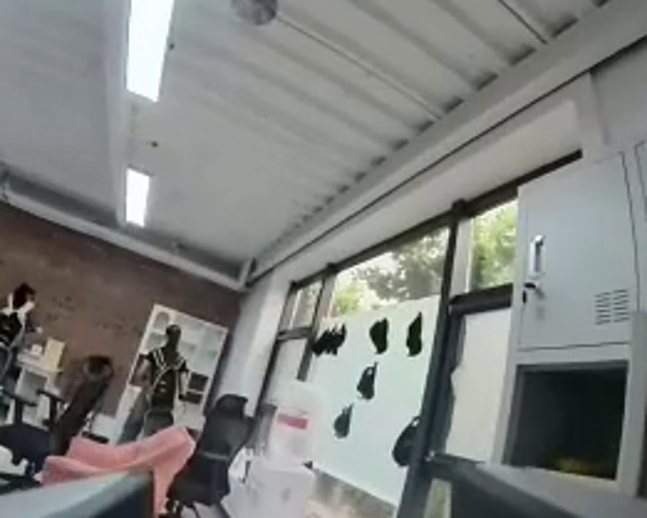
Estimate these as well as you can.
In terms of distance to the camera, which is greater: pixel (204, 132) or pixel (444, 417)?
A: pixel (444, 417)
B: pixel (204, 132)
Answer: B
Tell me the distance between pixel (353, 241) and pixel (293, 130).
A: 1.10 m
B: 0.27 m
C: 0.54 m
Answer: A
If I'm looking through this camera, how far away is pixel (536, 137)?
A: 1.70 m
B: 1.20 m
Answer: A
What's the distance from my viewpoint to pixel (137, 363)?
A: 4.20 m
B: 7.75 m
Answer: A
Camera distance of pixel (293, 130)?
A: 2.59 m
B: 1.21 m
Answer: A
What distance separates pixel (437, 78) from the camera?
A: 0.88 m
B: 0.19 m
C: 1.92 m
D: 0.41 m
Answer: C
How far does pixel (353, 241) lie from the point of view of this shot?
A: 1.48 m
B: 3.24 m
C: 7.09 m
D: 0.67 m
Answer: B
